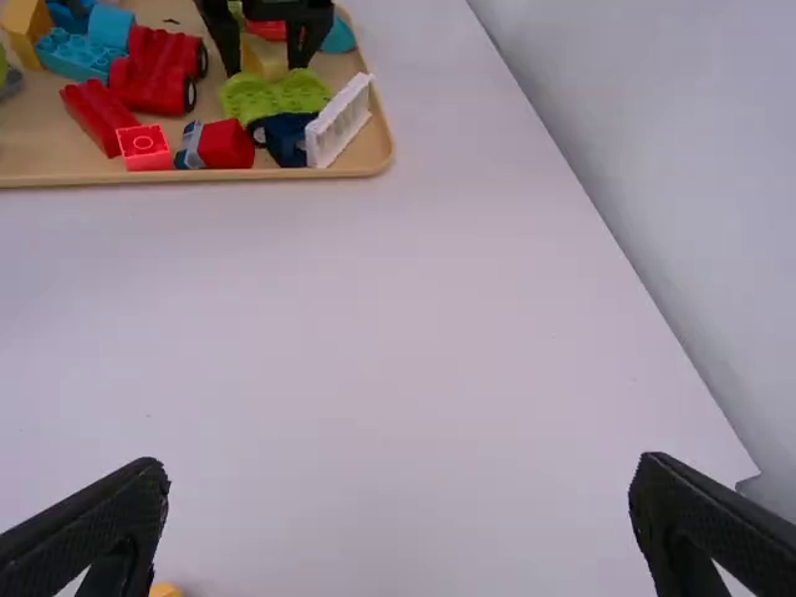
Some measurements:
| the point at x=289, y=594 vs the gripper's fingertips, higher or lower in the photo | Lower |
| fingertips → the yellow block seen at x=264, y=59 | 16.8 inches |
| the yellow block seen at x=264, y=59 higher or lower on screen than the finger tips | Higher |
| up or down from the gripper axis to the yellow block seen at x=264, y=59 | Up |
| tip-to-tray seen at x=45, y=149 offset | Left 10.6 inches; up 0.7 inches; forward 12.1 inches |
